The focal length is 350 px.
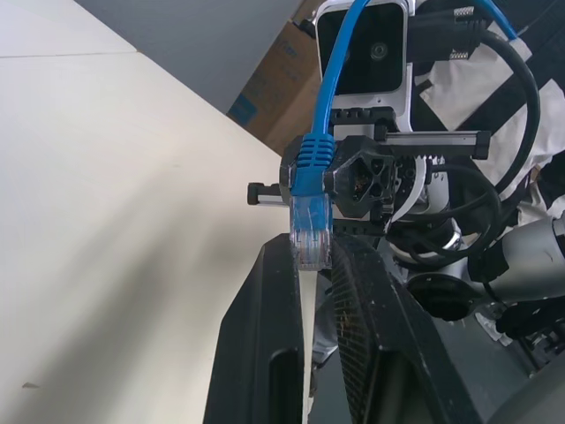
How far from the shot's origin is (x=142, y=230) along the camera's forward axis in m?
0.28

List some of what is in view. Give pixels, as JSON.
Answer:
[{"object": "clear plug", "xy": [310, 234]}]

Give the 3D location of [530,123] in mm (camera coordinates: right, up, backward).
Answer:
(139, 50, -192)

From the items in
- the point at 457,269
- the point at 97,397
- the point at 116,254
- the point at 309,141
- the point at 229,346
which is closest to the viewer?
the point at 229,346

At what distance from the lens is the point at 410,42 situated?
0.491ft

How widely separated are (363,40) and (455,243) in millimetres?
219

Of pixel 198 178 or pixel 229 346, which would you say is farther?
pixel 198 178

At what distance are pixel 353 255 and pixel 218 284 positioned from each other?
22.4 centimetres

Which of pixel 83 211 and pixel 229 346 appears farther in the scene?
pixel 83 211

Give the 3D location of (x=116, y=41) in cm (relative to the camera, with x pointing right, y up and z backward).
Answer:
(-25.5, 26.5, -53.2)

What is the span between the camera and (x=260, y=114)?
96.5 centimetres

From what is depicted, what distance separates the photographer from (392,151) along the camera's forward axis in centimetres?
15.0

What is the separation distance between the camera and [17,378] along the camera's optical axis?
0.534 feet

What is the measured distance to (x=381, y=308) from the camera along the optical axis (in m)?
0.07

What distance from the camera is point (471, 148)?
0.466ft

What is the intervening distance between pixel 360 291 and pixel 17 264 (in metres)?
0.21

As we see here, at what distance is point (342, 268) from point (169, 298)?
0.20 metres

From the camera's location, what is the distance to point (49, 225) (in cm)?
22.9
